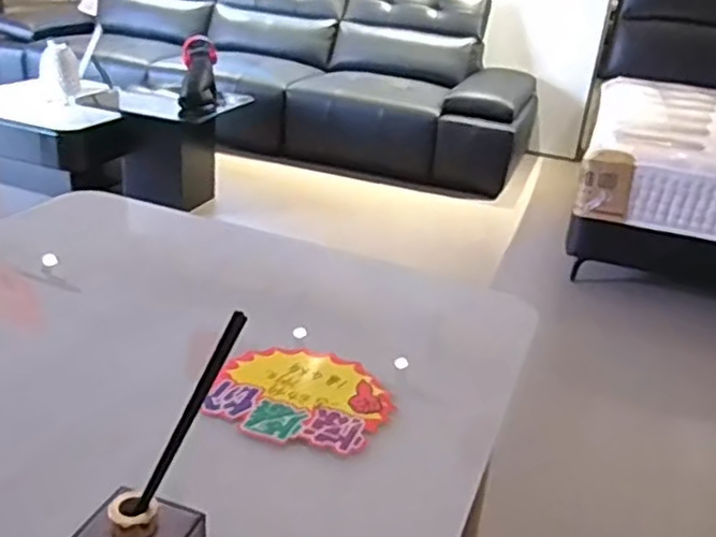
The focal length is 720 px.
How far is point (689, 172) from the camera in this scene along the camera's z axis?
2.603 metres

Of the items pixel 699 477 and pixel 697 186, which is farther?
pixel 697 186

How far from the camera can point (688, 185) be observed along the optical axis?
2.647 m

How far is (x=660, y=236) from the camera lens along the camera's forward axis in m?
2.752

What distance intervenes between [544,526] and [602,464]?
0.636 feet

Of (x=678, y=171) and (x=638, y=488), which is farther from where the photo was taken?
(x=678, y=171)

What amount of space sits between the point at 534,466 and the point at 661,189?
150.3cm

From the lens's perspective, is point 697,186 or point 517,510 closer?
point 517,510

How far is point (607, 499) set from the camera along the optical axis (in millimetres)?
1626

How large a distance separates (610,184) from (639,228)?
209 millimetres

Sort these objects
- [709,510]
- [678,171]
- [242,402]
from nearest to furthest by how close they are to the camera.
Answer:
[242,402] → [709,510] → [678,171]

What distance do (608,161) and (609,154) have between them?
1.12 inches

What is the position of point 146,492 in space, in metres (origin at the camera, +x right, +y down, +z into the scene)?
(-0.136, 0.144, 0.459)

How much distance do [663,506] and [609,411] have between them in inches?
9.24

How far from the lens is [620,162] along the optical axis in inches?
105.30

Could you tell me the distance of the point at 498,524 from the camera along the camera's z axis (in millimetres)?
1592

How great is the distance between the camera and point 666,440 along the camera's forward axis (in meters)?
1.655

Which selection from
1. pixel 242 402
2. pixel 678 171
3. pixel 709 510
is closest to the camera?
pixel 242 402

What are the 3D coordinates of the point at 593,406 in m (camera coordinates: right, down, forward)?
(0.545, 0.320, 1.659)

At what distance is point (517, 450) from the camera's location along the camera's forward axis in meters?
1.588

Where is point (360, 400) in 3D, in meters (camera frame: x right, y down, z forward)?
(0.002, 0.136, 0.741)

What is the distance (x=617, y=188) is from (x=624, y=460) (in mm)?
1367

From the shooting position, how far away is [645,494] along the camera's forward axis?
1626mm
